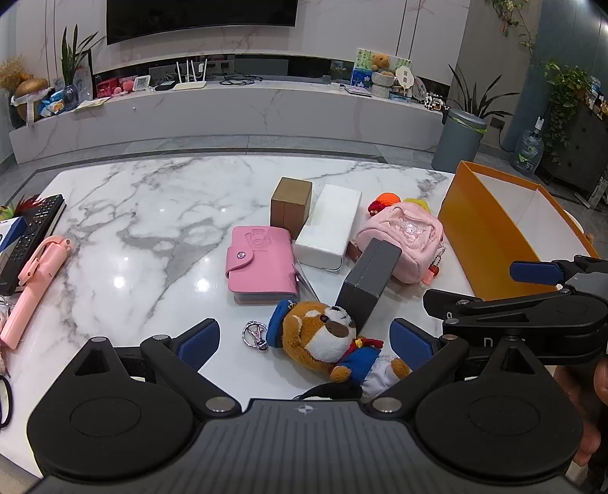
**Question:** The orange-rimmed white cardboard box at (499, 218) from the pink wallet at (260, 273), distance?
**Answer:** about 27.6 cm

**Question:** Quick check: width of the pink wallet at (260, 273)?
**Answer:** about 7.2 cm

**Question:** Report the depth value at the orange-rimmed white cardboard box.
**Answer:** about 27.1 cm

